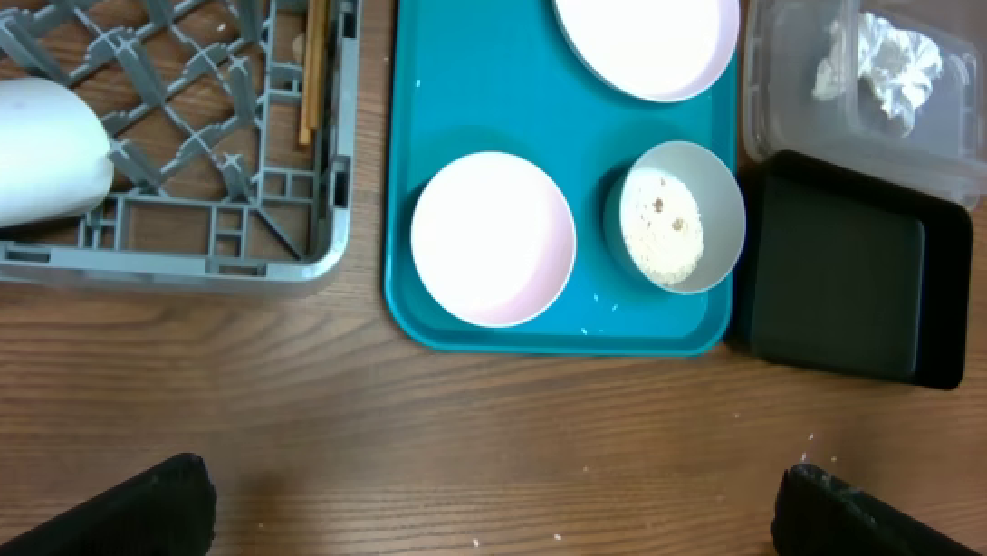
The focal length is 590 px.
The distance from the fingertips to the bowl at pixel [491, 229] is 14 inches.
